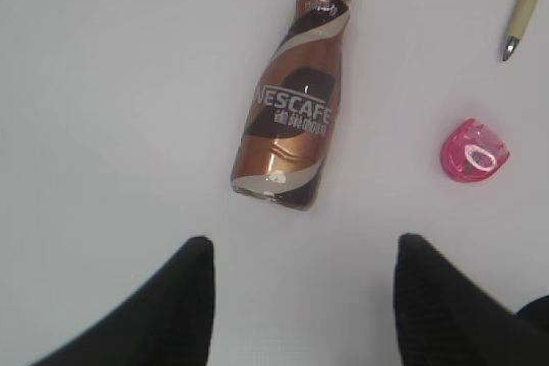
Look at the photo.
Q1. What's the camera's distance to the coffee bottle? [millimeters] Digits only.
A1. 301

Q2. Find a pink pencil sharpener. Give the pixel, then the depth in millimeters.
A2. (474, 150), 332 mm

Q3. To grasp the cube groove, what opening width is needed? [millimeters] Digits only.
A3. Not in view.

